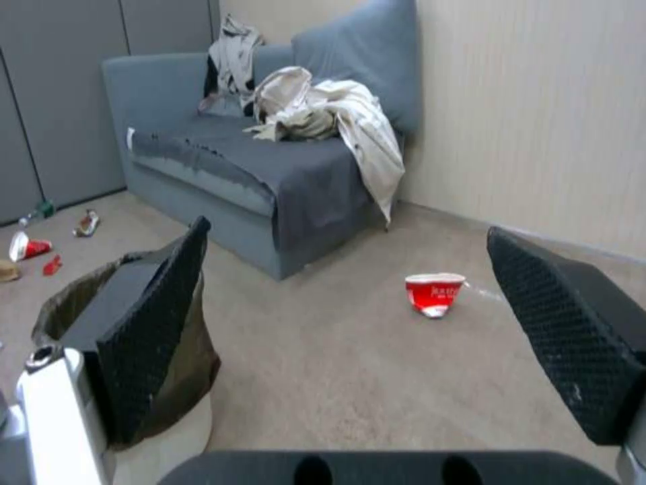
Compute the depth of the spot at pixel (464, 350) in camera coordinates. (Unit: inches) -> Its depth is about 30.9 inches.
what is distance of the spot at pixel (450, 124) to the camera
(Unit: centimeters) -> The depth is 132.8 centimeters.
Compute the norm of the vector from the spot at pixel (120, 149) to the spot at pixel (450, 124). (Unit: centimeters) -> approx 171.1 centimeters
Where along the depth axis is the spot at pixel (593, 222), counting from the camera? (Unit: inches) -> The depth is 43.2 inches.
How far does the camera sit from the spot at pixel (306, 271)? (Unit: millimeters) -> Somewhere near 1113 millimeters.
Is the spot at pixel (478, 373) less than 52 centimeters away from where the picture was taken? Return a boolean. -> False
